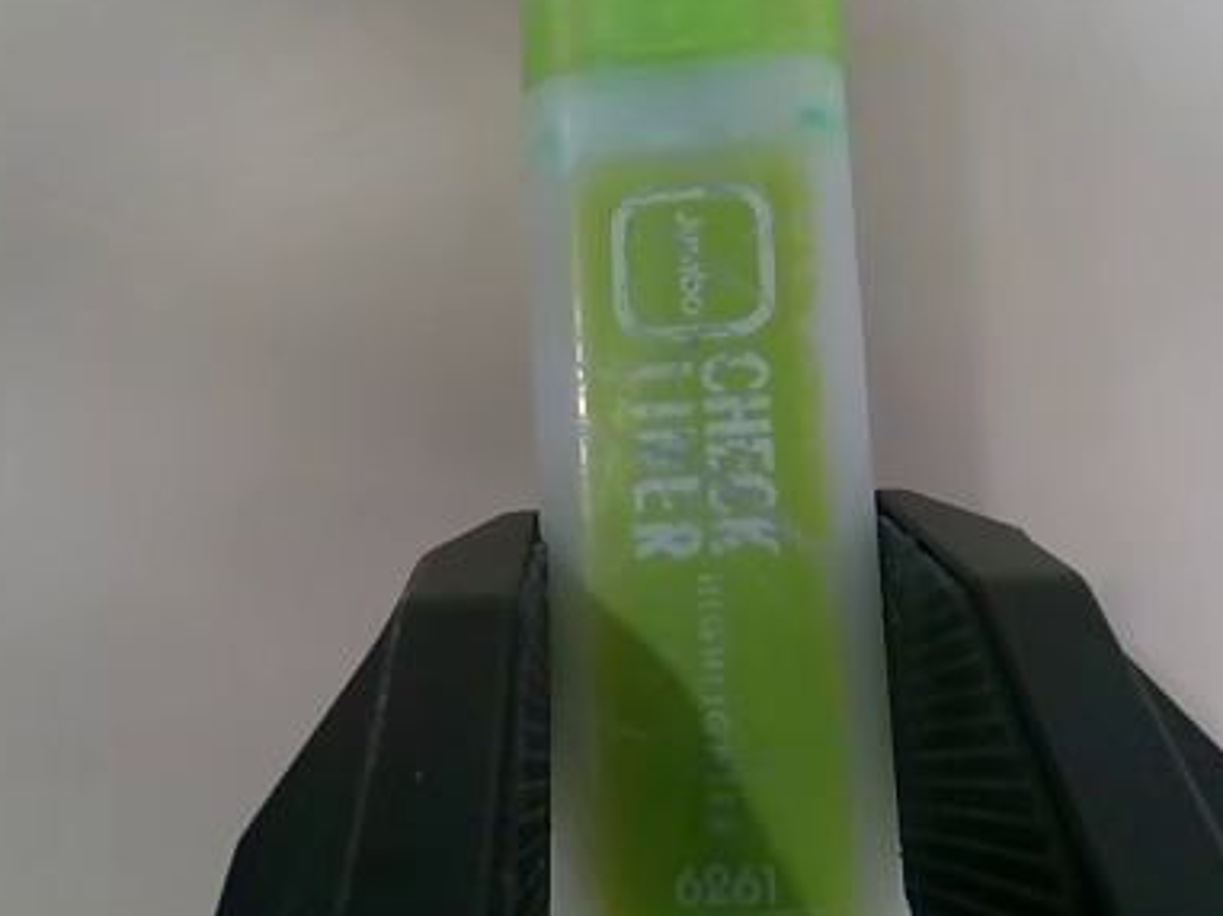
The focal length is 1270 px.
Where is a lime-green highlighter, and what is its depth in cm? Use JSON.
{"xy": [731, 911], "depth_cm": 8.2}
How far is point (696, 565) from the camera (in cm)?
8.3
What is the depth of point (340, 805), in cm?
6.4
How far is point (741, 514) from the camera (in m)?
0.08
